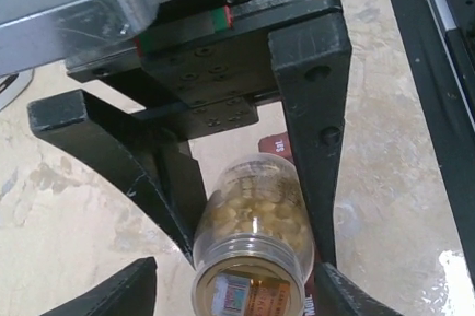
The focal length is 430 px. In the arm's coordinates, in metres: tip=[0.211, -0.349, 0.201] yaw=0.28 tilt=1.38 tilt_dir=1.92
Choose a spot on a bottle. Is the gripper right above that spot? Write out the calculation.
Bottle: pixel (254, 243)
Spot straight below the gripper: (234, 273)
Offset right in the picture ~ 0.008 m
Offset up in the picture ~ 0.009 m
Picture right, in the arm's axes = (cos(yaw), sin(yaw)) = (cos(0.28), sin(0.28)) = (0.961, 0.276)
Picture up, in the arm's axes = (-sin(yaw), cos(yaw)) = (-0.276, 0.961)
Move = offset right * picture right + offset up * picture up = 0.008 * (0.961, 0.276) + 0.009 * (-0.276, 0.961) = (0.005, 0.011) m
Target = tip + move = (0.211, -0.349) + (0.005, 0.011) = (0.216, -0.338) m
Length of the move = sqrt(0.005**2 + 0.011**2) = 0.012 m
Lined up (within 0.02 m)? 0.012 < 0.02, so yes
